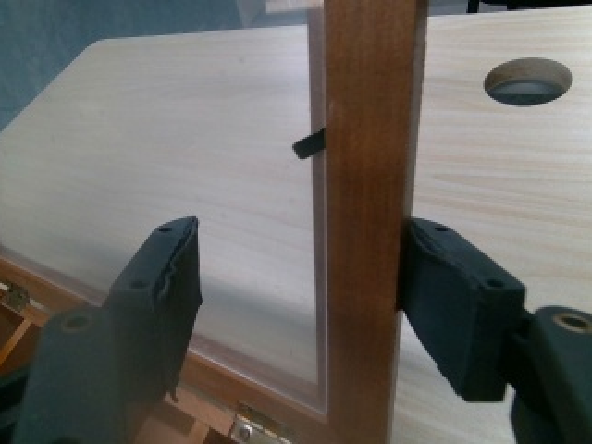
Looking at the spot at pixel 309,271 and the spot at pixel 555,295, the camera sits closer to the spot at pixel 309,271.
The depth of the spot at pixel 402,393 is 0.190 metres.
In this image, the depth of the spot at pixel 193,261 is roughly 0.089 metres.
Of the spot at pixel 548,37 and the spot at pixel 500,376, the camera is closer to the spot at pixel 500,376.
The estimated depth of the spot at pixel 224,97 from the camera is 0.088 metres.
The straight-line distance between the spot at pixel 500,376 and the spot at pixel 309,271 is 0.042 metres.
The distance of the spot at pixel 193,261 from the spot at pixel 548,37 is about 0.323 metres.
A straight line from the spot at pixel 555,295 to the spot at pixel 224,97 would be 0.186 metres long.
